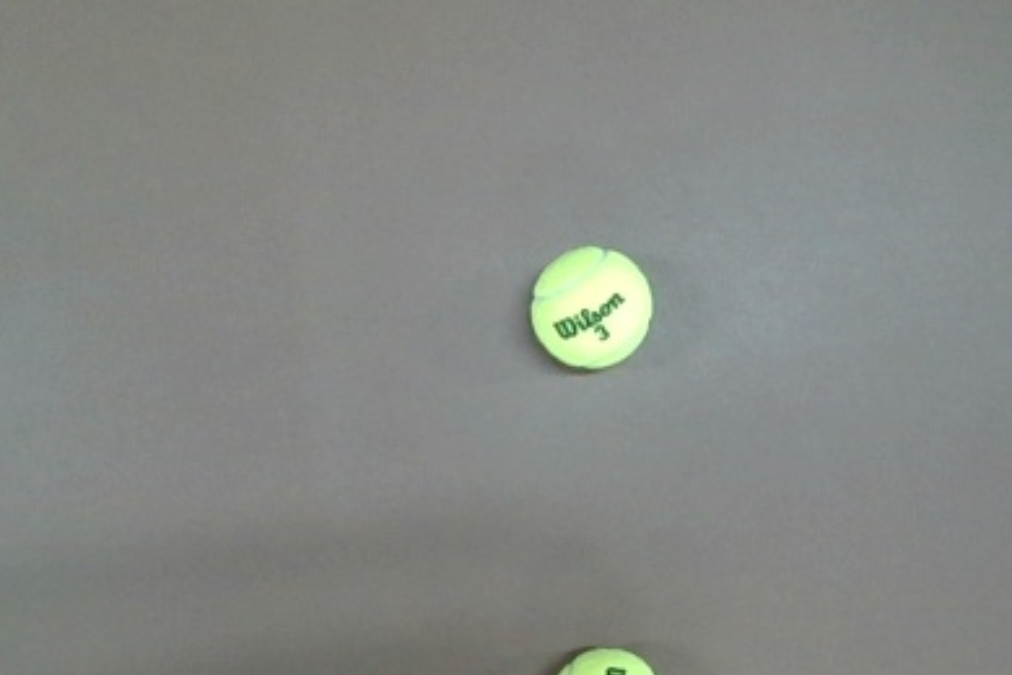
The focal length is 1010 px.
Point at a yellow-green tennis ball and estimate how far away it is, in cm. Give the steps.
Location: (592, 302)
Opposite edges: (592, 247), (592, 369)
Apparent size = 369 − 247 = 122 px
Real size ≈ 6.7 cm
Distance = focal length × real size ÷ apparent size = 1010 × 6.7 ÷ 122 = 55.5 cm
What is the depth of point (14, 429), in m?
0.610
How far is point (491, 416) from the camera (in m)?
0.608
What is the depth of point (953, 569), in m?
0.611
